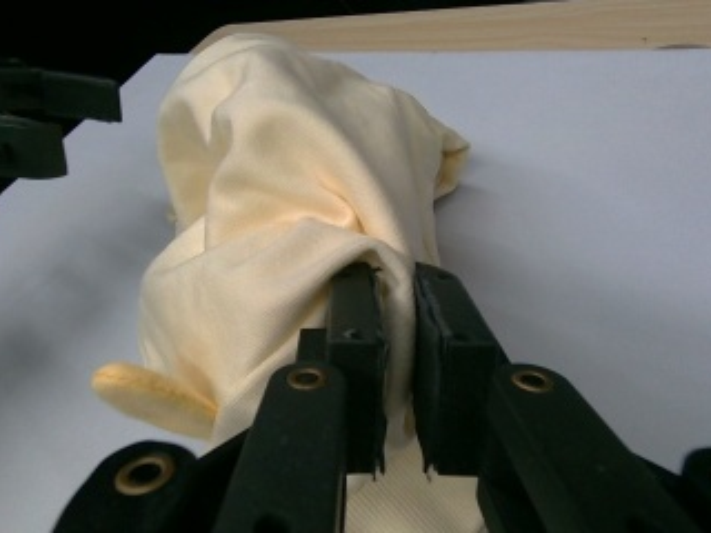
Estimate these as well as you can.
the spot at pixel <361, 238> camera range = 11.3cm
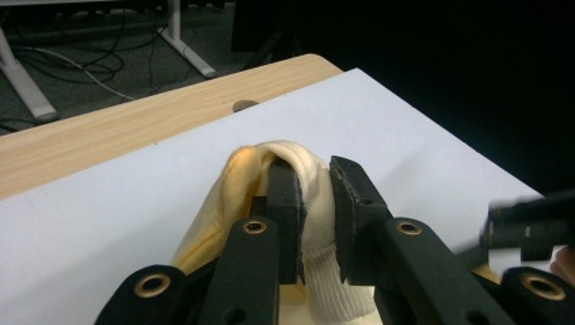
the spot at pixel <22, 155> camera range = 28.5cm
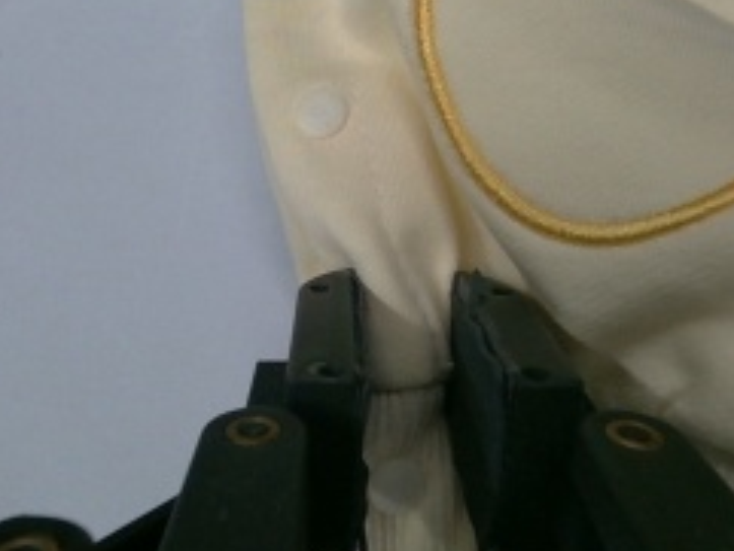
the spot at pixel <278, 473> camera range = 6.2cm
